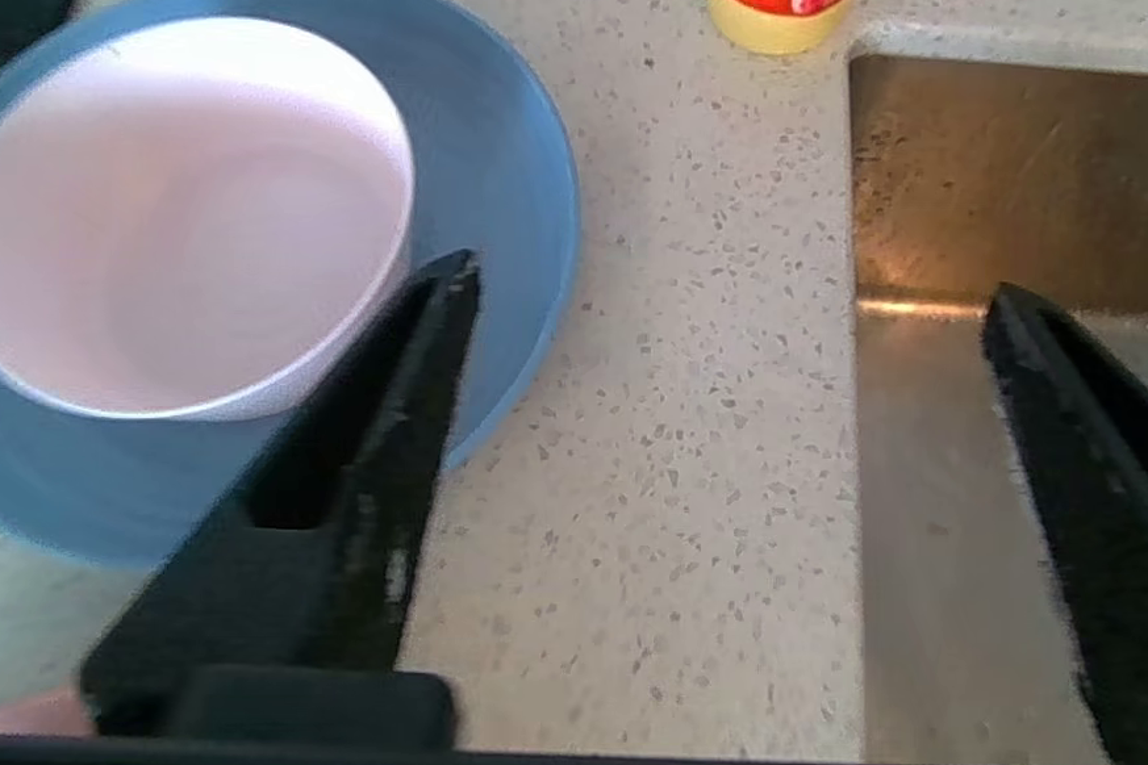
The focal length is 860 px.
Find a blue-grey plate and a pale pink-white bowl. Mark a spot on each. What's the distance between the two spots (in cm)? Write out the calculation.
Blue-grey plate: pixel (96, 486), depth ≈ 20.5 cm
Pale pink-white bowl: pixel (178, 230), depth ≈ 23.7 cm
Difference across the image ≈ 6.5 cm
Depth difference = 23.7 − 20.5 = 3.2 cm
Straight-line distance = √(difference across the image² + depth difference²) = √(6.5² + 3.2²) = 7.2 cm
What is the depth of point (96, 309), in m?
0.219
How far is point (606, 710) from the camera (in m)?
0.208
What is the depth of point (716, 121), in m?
0.284
